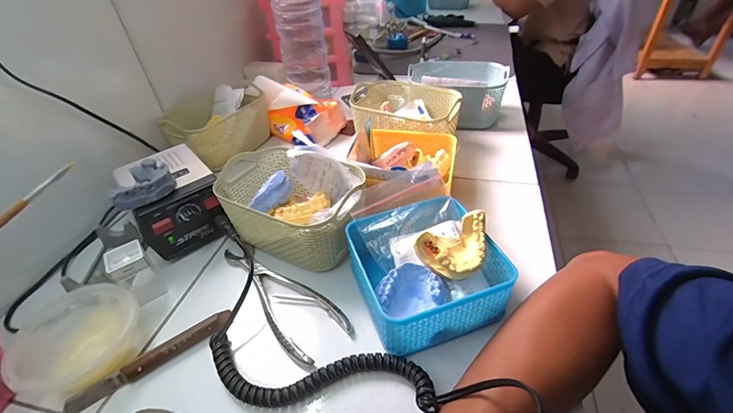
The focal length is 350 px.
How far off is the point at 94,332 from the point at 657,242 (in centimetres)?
177.8

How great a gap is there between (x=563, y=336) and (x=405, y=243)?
0.162 m

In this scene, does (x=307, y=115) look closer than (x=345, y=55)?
Yes

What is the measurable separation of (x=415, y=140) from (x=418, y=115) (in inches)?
4.50

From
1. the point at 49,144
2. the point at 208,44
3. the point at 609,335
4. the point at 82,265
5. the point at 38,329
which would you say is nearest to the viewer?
the point at 609,335

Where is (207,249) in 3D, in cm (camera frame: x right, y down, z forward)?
(-20.3, 5.5, 45.2)

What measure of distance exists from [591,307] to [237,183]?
39.8cm

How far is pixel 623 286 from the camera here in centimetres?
28.4

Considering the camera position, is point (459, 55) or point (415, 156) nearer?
point (415, 156)

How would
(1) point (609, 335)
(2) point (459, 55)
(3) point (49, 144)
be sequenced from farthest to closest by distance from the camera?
(2) point (459, 55) > (3) point (49, 144) > (1) point (609, 335)

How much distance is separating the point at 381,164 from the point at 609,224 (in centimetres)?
142.6

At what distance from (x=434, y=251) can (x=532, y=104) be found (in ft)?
5.244

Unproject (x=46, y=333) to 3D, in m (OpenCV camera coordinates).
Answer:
(-0.298, 0.118, 0.330)

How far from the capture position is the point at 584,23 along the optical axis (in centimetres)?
139.4

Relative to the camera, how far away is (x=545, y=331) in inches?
10.92

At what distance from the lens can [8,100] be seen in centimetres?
50.1

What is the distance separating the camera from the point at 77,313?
0.349 metres

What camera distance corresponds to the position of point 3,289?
1.343ft

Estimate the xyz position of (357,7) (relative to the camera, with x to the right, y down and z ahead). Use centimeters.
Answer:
(-2.0, -43.5, 77.7)

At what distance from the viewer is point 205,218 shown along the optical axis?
437 millimetres

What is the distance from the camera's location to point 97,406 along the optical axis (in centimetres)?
31.4

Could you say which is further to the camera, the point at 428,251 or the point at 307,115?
the point at 307,115

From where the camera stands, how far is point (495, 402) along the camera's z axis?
0.247m
